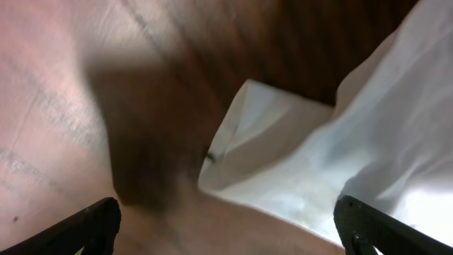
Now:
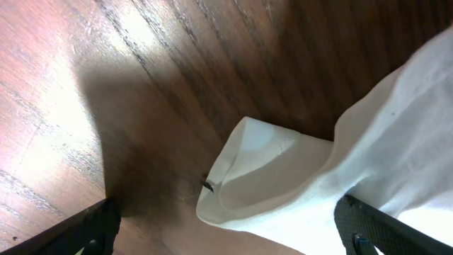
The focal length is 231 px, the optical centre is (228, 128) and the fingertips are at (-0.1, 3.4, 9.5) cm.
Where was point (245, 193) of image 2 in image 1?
[247, 163]
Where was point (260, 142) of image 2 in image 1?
[262, 107]
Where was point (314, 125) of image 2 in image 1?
[316, 87]
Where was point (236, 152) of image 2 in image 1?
[238, 119]
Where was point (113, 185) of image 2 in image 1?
[114, 159]
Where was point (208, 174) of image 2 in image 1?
[210, 146]
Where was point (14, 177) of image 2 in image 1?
[13, 152]
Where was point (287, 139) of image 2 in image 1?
[290, 102]
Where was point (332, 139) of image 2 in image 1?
[334, 104]
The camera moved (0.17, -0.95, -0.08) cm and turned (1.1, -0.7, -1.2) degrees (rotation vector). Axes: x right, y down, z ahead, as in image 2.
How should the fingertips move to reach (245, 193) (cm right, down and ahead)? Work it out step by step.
In image 1: (247, 163)
Lens distortion: small
With the camera's turn undone = (247, 163) rotated by (-1.1, 0.7, 1.2) degrees = (249, 168)
Shift in y = 168 − 193 = -25 px
Pixels from centre = 168 − 128 = 40 px
Depth = (focal length × move down − pixels from centre × move ahead) / shift = (231 × (-0.95) − 40 × (-0.08)) / (-25) = (-219.45 − (-3.2)) / (-25) = -216.25 / (-25) = 8.7 cm
Right of the camera = (x − centre x) × depth / focal length = (245 − 228) × 8.7 / 231 = 0.6 cm
Down from the camera = (y − centre y) × depth / focal length = (193 − 128) × 8.7 / 231 = 2.4 cm
From the fingertips = (right, down, depth) − fingertips = (0.6, 2.4, 8.7) − (-0.1, 3.4, 9.5) = (0.7, -1.0, -0.8) cm
Would the fingertips close on that exact spot? maybe
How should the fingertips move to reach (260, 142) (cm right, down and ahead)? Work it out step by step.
In image 1: (262, 107)
Lens distortion: small
With the camera's turn undone = (262, 107) rotated by (-1.1, 0.7, 1.2) degrees = (265, 112)
Shift in y = 112 − 142 = -30 px
Pixels from centre = 112 − 128 = -16 px
Depth = (focal length × move down − pixels from centre × move ahead) / shift = (231 × (-0.95) − (-16) × (-0.08)) / (-30) = (-219.45 − 1.28) / (-30) = -220.73 / (-30) = 7.4 cm
Right of the camera = (x − centre x) × depth / focal length = (260 − 228) × 7.4 / 231 = 1.0 cm
Down from the camera = (y − centre y) × depth / focal length = (142 − 128) × 7.4 / 231 = 0.4 cm
From the fingertips = (right, down, depth) − fingertips = (1.0, 0.4, 7.4) − (-0.1, 3.4, 9.5) = (1.1, -3.0, -2.1) cm
Would the fingertips close on that exact spot? no
